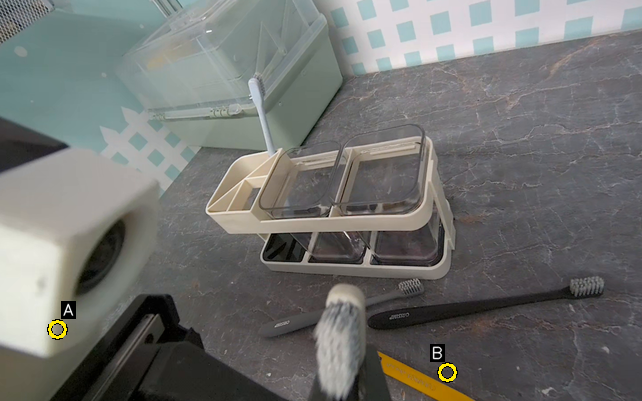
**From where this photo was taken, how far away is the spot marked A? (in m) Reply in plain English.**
The spot marked A sits 0.059 m from the camera.

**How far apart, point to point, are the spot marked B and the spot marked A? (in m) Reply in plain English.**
The 3D distance between the spot marked B and the spot marked A comes to 0.250 m.

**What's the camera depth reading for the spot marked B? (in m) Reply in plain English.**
Looking through the camera, the spot marked B is about 0.229 m away.

